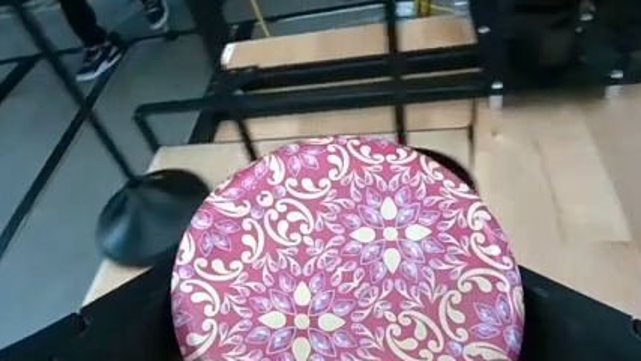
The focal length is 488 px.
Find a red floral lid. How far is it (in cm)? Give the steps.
Location: (349, 290)
Opposite edges: (171, 297), (521, 297)
Apparent size = 521 - 171 = 350 px
Physical size ≈ 6.1 cm
Depth = focal length · physical size / apparent size = 488 · 6.1 / 350 = 8.5 cm
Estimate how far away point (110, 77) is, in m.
2.52
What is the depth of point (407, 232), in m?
0.09
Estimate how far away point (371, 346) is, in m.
0.08
